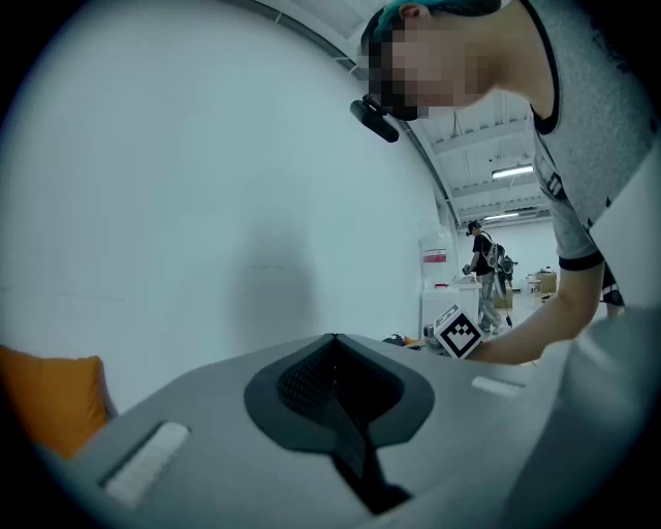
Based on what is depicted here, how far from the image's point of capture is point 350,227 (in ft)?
2.036

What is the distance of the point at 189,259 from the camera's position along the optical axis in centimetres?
26.5

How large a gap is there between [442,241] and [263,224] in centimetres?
122.7

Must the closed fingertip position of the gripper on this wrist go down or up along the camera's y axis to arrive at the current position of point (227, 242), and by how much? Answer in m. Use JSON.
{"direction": "up", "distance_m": 0.101}

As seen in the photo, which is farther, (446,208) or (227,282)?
(446,208)

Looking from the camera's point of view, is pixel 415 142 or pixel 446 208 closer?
pixel 415 142

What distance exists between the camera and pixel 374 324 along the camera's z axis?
675 mm

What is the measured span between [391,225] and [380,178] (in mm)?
300

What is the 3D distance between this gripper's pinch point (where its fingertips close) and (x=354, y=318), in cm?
51.5

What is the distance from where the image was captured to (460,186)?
9.001 feet

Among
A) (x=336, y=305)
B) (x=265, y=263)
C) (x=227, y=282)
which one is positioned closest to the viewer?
(x=227, y=282)

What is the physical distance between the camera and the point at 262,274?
375mm

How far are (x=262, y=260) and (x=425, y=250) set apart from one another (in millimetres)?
1203

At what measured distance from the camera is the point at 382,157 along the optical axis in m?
0.930

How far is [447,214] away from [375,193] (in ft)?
12.682

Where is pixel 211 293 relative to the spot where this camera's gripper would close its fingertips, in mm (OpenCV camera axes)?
(-272, 16, 180)

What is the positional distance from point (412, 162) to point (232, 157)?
1844mm

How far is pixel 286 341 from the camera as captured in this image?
39.5cm

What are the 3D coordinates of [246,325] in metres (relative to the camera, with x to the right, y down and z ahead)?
(-0.205, 0.153, 0.333)

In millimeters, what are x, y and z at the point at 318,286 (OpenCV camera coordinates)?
(-42, 77, 489)

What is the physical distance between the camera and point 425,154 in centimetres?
189.9

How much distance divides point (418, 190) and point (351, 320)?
155.4 centimetres

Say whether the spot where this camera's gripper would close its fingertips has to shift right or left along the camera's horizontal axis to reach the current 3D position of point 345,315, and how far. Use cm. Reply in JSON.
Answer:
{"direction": "right", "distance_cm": 4.3}

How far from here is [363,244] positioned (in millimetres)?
667

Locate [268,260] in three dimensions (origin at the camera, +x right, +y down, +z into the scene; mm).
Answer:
(-165, -4, 388)

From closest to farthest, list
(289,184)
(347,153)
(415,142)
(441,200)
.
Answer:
(289,184) < (347,153) < (415,142) < (441,200)

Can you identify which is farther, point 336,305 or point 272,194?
point 336,305
